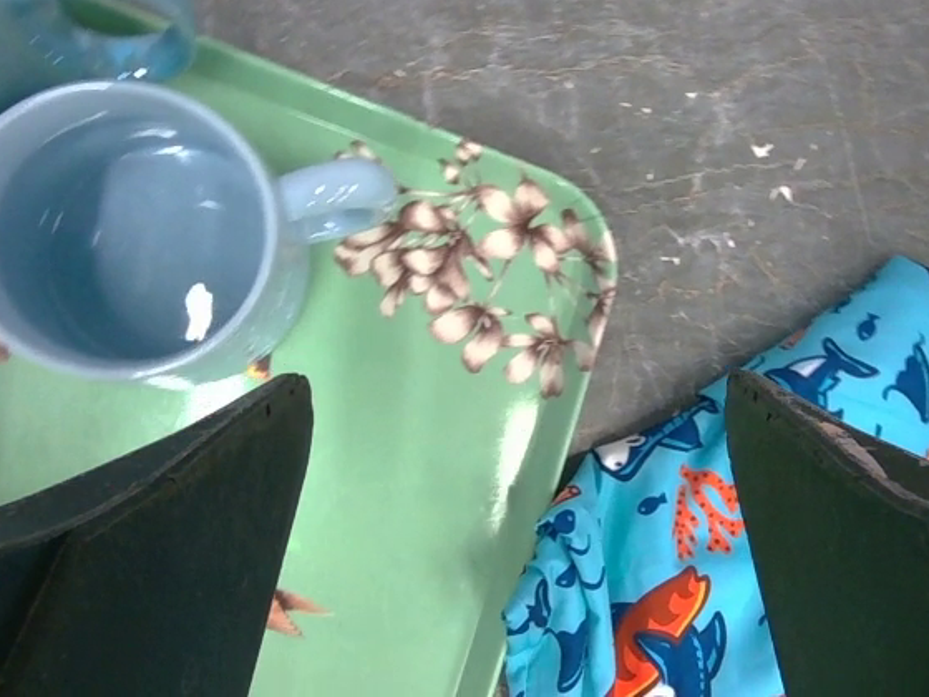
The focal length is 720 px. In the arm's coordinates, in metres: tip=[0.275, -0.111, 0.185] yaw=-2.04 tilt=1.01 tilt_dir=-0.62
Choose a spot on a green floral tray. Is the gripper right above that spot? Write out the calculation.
Green floral tray: pixel (442, 344)
Going straight down, the gripper lands at: (427, 385)
Gap right in the picture: about 0.006 m
Gap up in the picture: about 0.017 m
Picture right, in the arm's axes = (cos(yaw), sin(yaw)) = (cos(-2.04), sin(-2.04)) = (-0.452, -0.892)
Picture up, in the arm's axes = (-sin(yaw), cos(yaw)) = (0.892, -0.452)
Move = gap right * picture right + gap up * picture up = 0.006 * (-0.452, -0.892) + 0.017 * (0.892, -0.452) = (0.012, -0.013) m
New position = tip + move = (0.275, -0.111) + (0.012, -0.013) = (0.287, -0.124) m
Length of the move = sqrt(0.012^2 + (-0.013)^2) = 0.018 m
Lined up (within 0.02 m)? 0.018 < 0.02, so yes
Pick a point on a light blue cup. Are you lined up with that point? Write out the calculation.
Light blue cup: pixel (128, 236)
Going straight down, the gripper lands at: (427, 385)
Gap right in the picture: about -0.121 m
Gap up in the picture: about 0.060 m
Picture right, in the arm's axes = (cos(yaw), sin(yaw)) = (cos(-2.04), sin(-2.04)) = (-0.452, -0.892)
Picture up, in the arm's axes = (-sin(yaw), cos(yaw)) = (0.892, -0.452)
Move = gap right * picture right + gap up * picture up = -0.121 * (-0.452, -0.892) + 0.060 * (0.892, -0.452) = (0.108, 0.081) m
New position = tip + move = (0.275, -0.111) + (0.108, 0.081) = (0.383, -0.030) m
Length of the move = sqrt(0.108^2 + 0.081^2) = 0.135 m
Lined up (within 0.02 m)? 0.135 >= 0.02, so no
